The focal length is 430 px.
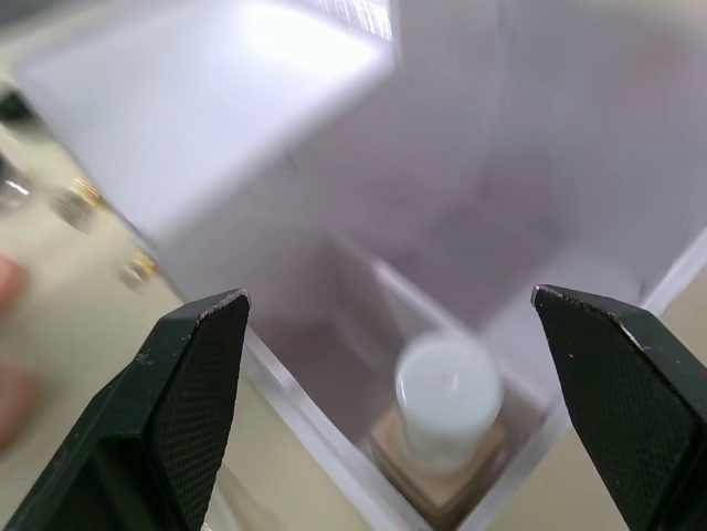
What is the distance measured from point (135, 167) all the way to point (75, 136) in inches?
1.82

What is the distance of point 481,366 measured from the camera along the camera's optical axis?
11.4cm

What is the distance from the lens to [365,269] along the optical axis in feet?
0.63

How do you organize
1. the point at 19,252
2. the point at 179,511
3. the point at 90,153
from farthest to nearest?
the point at 19,252 > the point at 90,153 > the point at 179,511

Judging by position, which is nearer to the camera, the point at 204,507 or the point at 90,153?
the point at 204,507

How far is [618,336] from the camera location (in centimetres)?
7.1

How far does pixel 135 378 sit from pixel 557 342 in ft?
0.27

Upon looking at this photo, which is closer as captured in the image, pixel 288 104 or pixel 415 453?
pixel 415 453

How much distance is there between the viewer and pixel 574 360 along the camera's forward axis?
0.279 ft

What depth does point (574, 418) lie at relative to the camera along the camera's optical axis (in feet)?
0.28

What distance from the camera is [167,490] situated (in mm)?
60

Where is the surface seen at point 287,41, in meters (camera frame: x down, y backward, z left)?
(-0.113, -0.222, 0.035)

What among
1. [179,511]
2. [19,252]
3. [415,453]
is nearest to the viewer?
[179,511]

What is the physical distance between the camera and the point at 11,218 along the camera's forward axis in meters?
0.35

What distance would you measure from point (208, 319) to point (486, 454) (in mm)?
104

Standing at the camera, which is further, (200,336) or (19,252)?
(19,252)

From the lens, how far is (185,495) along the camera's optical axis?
0.211 ft

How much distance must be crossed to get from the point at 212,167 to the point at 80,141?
0.07 m

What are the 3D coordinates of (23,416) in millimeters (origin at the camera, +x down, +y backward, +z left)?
(88, -244, 189)

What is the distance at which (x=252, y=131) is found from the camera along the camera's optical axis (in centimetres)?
17.9

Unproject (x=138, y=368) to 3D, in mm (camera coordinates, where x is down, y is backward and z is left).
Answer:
(16, -63, 32)

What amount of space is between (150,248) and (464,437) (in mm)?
121

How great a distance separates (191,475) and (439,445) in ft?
0.24
